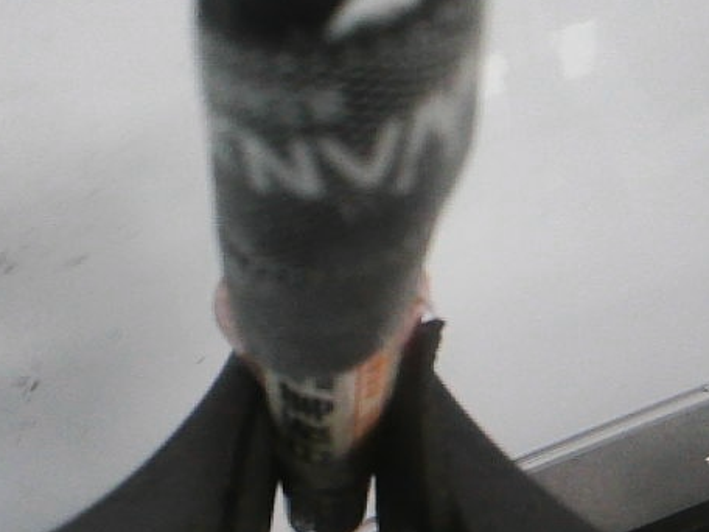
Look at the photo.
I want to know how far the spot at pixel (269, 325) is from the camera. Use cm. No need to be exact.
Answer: About 7cm
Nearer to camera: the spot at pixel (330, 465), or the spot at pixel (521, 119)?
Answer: The spot at pixel (330, 465)
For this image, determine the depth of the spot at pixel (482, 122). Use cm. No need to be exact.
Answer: About 22cm
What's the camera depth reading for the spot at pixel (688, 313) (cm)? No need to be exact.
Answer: About 28cm
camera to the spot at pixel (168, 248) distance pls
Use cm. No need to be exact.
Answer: About 22cm
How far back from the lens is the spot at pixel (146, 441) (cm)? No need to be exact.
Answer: About 27cm
